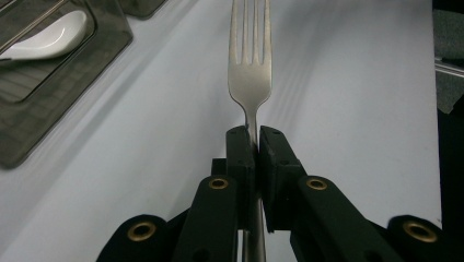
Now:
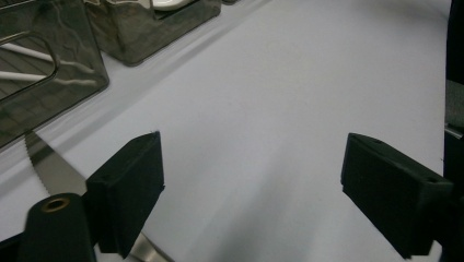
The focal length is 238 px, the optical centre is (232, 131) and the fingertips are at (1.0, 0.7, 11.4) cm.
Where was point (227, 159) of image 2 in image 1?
out of view
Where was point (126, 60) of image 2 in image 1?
[4, 162]
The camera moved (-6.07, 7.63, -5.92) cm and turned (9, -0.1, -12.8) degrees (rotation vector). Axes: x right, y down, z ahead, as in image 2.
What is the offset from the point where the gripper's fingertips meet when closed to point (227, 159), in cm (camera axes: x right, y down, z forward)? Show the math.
Same point in image 1: out of view, so can't triangulate
Depth by eye ≈ 17.1 cm
Right of the camera = (x - centre x) · depth / focal length = (227 - 232) · 17.1 / 238 = -0.4 cm
Down from the camera = (y - centre y) · depth / focal length = (159 - 131) · 17.1 / 238 = 2.0 cm
Offset = (right, down, depth) - fingertips = (-0.4, 2.0, 17.1) - (1.0, 0.7, 11.4) = (-1.4, 1.3, 5.7) cm
Would the fingertips close on that exact spot? no
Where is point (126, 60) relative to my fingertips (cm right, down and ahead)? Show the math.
Same point in image 1: (4, 162)
Lens distortion: small
Corrected for the turn = (4, 162) rotated by (-9, 0.1, 12.8) degrees = (-4, 148)
Parallax in x = -4 - 126 = -130 px
Pixels from centre = -4 - 232 = -236 px
Depth = (focal length · move right - pixels from centre · move ahead) / parallax = (238 · (-6.07) - (-236) · (-5.92)) / (-130) = (-1444.66 - 1397.12) / (-130) = -2841.78 / (-130) = 21.9 cm
Right of the camera = (x - centre x) · depth / focal length = (126 - 232) · 21.9 / 238 = -9.8 cm
Down from the camera = (y - centre y) · depth / focal length = (60 - 131) · 21.9 / 238 = -6.5 cm
Offset = (right, down, depth) - fingertips = (-9.8, -6.5, 21.9) - (1.0, 0.7, 11.4) = (-10.8, -7.2, 10.5) cm
Would the fingertips close on that exact spot? no
